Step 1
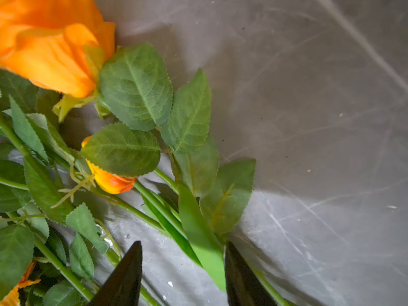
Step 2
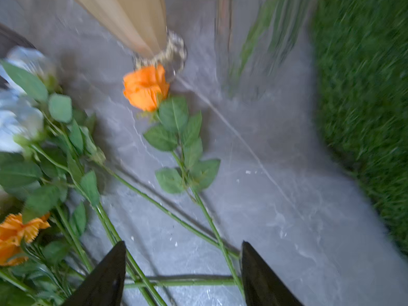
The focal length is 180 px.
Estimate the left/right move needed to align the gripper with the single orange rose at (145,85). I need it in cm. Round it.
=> 5 to the left
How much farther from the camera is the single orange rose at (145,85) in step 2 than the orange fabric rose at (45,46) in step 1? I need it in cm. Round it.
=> 16
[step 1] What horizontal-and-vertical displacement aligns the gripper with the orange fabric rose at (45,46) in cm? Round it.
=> 7 to the left, 9 up
